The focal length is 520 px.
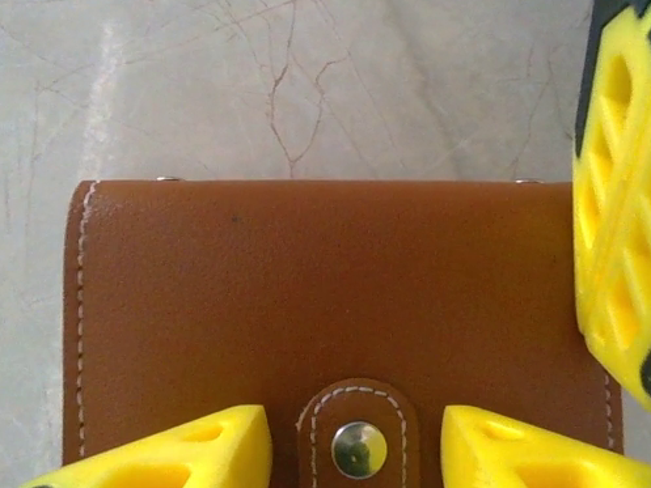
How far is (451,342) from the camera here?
3.74 inches

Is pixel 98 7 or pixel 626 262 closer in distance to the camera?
pixel 626 262

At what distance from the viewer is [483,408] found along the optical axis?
0.311ft

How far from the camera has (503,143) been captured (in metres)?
0.12

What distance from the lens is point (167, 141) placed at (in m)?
0.11

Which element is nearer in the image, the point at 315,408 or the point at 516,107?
the point at 315,408

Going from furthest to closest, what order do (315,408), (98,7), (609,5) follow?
(98,7), (315,408), (609,5)

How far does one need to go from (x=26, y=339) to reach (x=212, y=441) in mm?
57

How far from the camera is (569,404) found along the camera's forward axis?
0.310 ft

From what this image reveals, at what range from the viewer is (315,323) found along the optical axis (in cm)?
9.5

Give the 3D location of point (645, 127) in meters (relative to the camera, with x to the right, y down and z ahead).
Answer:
(0.033, -0.012, 0.052)

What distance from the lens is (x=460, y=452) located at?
0.08 m

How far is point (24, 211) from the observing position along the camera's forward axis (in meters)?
0.11

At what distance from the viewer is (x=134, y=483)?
7.2cm

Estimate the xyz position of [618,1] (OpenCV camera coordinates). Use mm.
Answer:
(35, -29, 59)

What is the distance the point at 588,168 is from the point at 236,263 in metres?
0.06

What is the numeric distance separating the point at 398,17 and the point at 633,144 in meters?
0.08

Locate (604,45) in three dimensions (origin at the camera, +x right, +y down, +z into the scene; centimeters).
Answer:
(3.6, -2.6, 6.4)

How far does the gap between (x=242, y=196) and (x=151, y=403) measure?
0.135 ft

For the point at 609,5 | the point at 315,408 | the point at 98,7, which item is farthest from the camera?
the point at 98,7

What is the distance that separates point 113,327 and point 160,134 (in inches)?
1.73

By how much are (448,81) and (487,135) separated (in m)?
0.01
